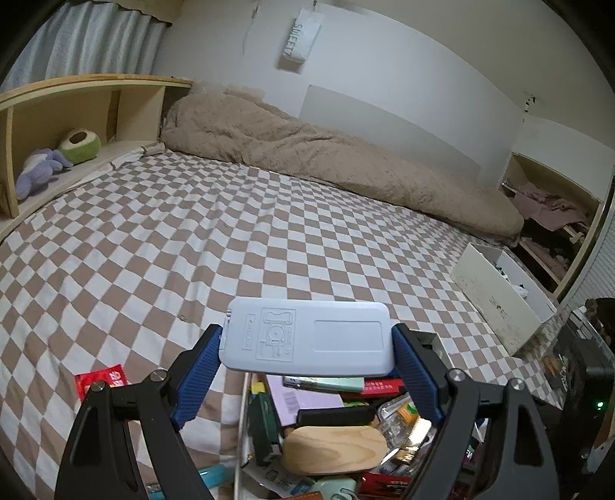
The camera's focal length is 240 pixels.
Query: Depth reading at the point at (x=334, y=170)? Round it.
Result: about 85 cm
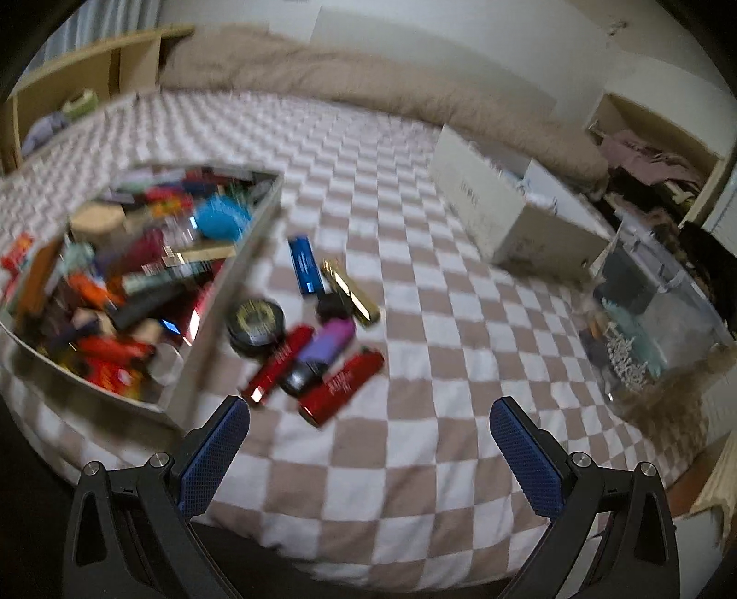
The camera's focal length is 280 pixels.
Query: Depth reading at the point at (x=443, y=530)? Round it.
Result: about 14 cm
